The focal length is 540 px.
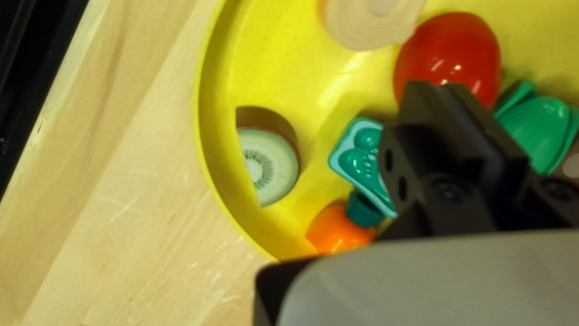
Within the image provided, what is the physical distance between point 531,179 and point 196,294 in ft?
0.869

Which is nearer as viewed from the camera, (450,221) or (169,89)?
(450,221)

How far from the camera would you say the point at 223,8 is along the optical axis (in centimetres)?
21.6

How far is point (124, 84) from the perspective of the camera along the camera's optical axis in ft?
0.844

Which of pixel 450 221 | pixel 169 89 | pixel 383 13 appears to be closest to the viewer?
pixel 450 221

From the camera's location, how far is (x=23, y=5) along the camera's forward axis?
209 millimetres

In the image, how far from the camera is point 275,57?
10.00 inches

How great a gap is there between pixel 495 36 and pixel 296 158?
0.107 metres

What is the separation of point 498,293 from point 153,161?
0.768ft

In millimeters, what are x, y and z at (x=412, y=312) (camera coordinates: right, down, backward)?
(15, 19, -72)

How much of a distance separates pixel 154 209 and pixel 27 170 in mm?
74

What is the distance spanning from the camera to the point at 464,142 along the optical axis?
0.126m

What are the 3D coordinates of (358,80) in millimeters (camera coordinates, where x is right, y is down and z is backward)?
(32, -40, -266)

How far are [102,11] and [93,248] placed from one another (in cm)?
15.1

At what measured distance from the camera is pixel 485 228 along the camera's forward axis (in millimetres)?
105

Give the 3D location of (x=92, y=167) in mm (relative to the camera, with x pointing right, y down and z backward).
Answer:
(-108, 3, -284)

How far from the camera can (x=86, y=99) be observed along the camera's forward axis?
10.24 inches

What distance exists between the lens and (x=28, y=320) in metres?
0.350

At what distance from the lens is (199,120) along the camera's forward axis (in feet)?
0.799

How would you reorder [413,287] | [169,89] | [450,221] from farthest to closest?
[169,89] → [450,221] → [413,287]

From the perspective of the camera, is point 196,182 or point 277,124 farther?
point 196,182

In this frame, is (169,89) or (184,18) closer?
(184,18)

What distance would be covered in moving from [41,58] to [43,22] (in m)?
0.019
